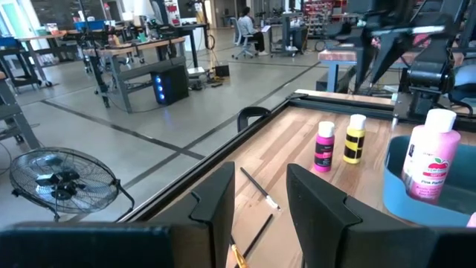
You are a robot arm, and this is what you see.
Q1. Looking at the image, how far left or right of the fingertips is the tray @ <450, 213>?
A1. Probably 259 millimetres right.

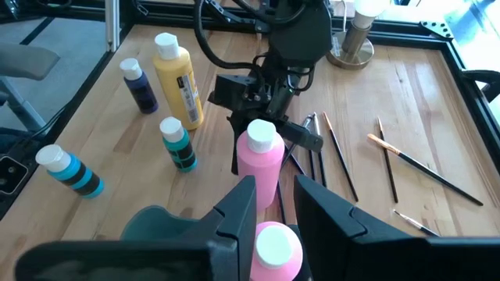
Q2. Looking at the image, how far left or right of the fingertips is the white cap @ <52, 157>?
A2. Probably 246 millimetres left.

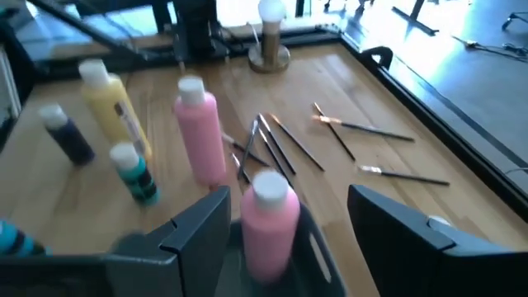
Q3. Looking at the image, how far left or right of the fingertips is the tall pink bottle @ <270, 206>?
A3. Probably 10 millimetres left.

